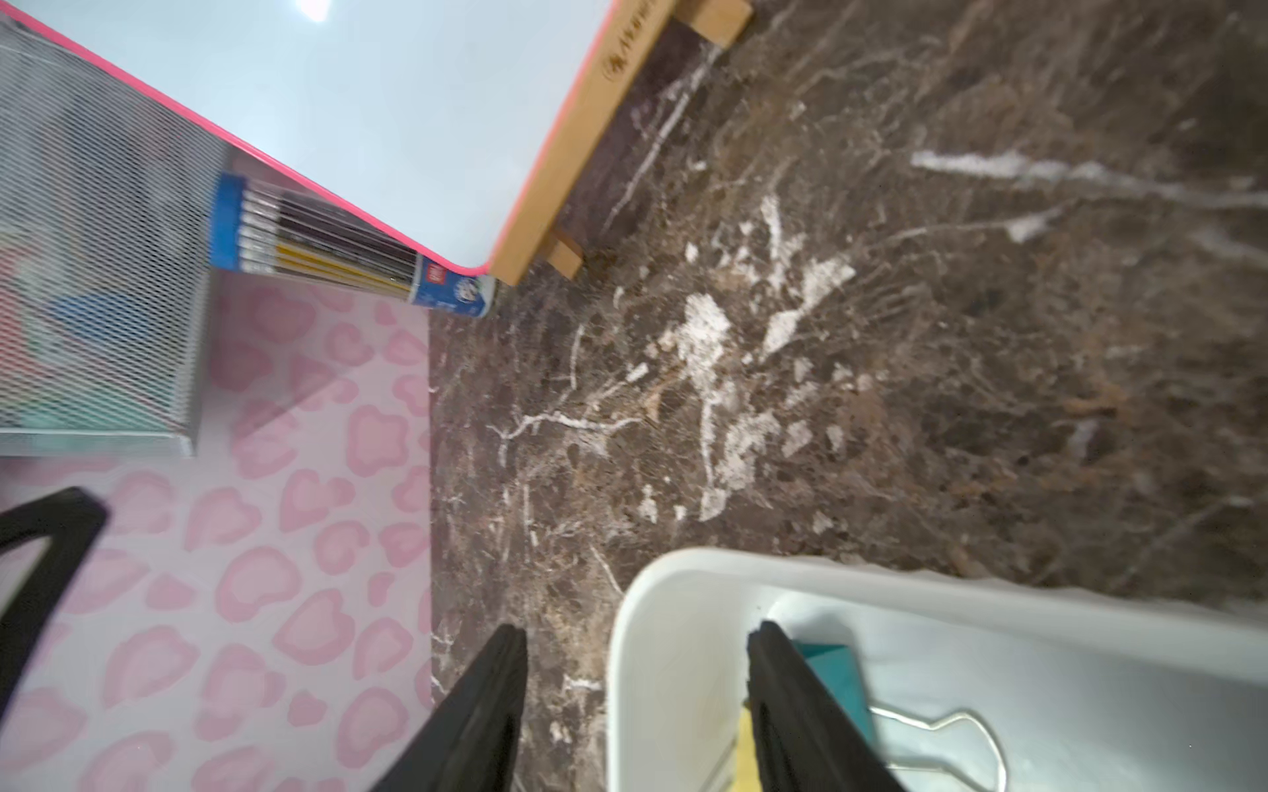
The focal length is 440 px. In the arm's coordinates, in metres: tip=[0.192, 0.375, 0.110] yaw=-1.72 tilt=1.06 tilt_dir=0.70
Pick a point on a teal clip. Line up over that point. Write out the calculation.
Teal clip: at (831, 662)
Where the gripper would land: (860, 584)
Offset right in the image ≈ -0.004 m
Offset up in the image ≈ -0.022 m
Image right, in the arm's axes = (cos(yaw), sin(yaw)) = (cos(-1.72), sin(-1.72)) = (-0.149, -0.989)
Image up, in the arm's axes = (-sin(yaw), cos(yaw)) = (0.989, -0.149)
Move = offset right × image right + offset up × image up = -0.004 × (-0.149, -0.989) + (-0.022) × (0.989, -0.149) = (-0.021, 0.007) m
New position = tip + move = (0.192, 0.375) + (-0.021, 0.007) = (0.171, 0.382) m
Length of the move = √((-0.021)² + 0.007²) = 0.022 m
Lined up before moving (within 0.02 m)? 0.022 ≥ 0.02, so no
